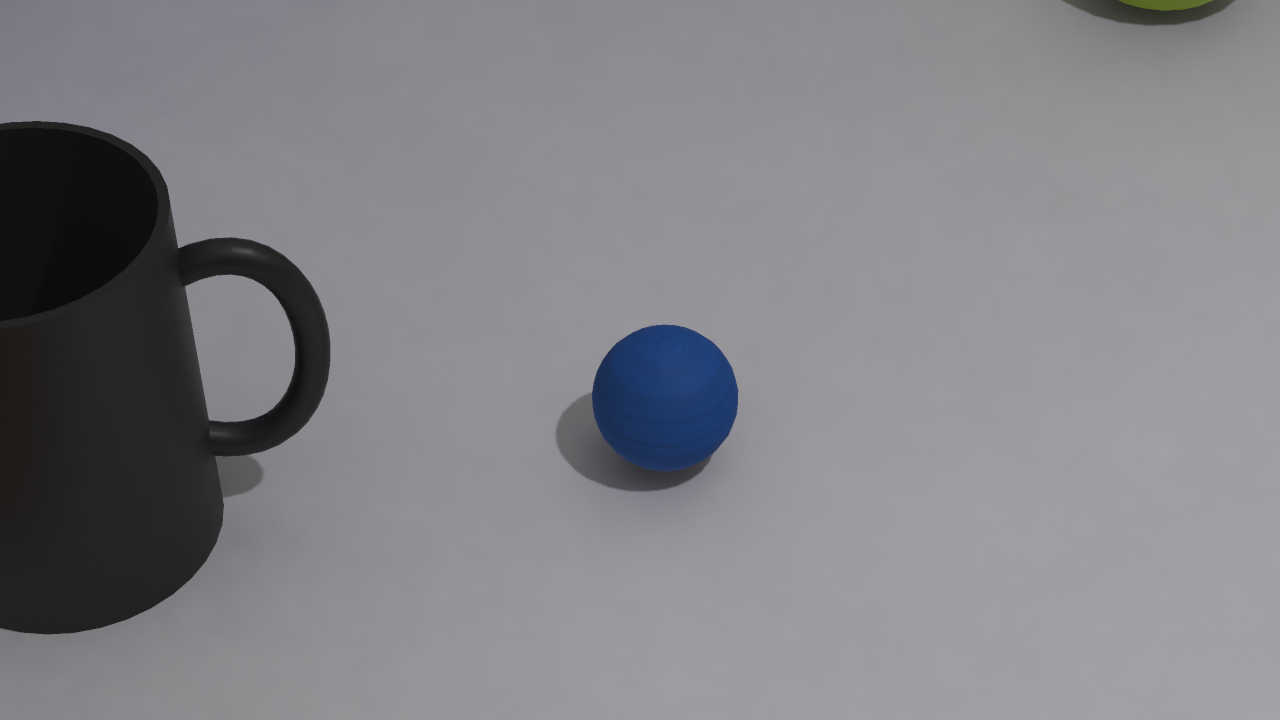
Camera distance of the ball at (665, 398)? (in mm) 695
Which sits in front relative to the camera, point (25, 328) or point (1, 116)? point (25, 328)
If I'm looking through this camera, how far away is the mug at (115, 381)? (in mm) 631
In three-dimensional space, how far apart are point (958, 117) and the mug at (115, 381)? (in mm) 341
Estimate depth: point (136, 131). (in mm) 849
